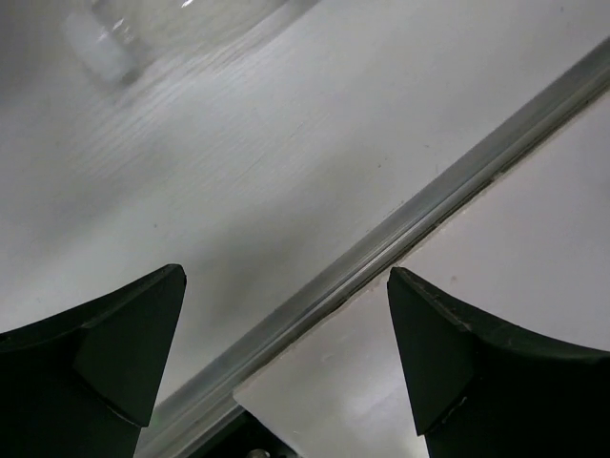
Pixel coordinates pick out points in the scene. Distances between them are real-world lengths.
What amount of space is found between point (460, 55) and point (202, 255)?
0.725 feet

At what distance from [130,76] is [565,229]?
350 mm

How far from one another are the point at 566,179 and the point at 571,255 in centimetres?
7.1

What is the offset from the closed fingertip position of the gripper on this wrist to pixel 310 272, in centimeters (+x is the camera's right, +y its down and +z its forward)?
(1.4, 1.2, 12.5)

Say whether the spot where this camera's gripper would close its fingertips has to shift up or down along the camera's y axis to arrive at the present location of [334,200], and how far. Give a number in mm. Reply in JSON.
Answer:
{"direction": "up", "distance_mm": 39}

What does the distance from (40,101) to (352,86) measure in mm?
181

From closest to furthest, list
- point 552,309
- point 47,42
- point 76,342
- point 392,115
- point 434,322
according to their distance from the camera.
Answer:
point 76,342 → point 434,322 → point 47,42 → point 392,115 → point 552,309

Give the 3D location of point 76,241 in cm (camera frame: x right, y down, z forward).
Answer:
(-13.6, 0.6, 22.8)

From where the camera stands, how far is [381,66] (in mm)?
241

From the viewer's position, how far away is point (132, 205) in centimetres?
22.9

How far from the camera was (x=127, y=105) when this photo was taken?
0.21 m

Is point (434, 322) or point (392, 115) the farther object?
point (392, 115)

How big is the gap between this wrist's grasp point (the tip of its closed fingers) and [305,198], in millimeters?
114

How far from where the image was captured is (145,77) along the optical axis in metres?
0.21

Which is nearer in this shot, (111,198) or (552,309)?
(111,198)

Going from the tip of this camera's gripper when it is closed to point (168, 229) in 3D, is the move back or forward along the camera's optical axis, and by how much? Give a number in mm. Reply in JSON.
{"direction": "forward", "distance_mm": 90}

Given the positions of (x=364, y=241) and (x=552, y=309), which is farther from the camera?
(x=552, y=309)

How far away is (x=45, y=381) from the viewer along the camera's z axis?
70 millimetres

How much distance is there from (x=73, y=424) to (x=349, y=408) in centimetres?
27.6

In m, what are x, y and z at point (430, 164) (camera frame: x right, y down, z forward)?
(0.097, -0.049, 0.272)

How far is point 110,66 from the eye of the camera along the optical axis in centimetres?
17.1

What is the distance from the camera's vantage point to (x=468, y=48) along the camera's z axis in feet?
0.83

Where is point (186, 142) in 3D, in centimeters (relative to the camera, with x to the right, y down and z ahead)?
(-6.8, -5.5, 22.6)

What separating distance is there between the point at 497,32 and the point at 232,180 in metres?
0.21

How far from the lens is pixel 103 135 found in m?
0.21

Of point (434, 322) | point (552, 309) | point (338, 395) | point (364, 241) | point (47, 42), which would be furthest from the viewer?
point (552, 309)

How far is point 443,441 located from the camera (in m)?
0.10
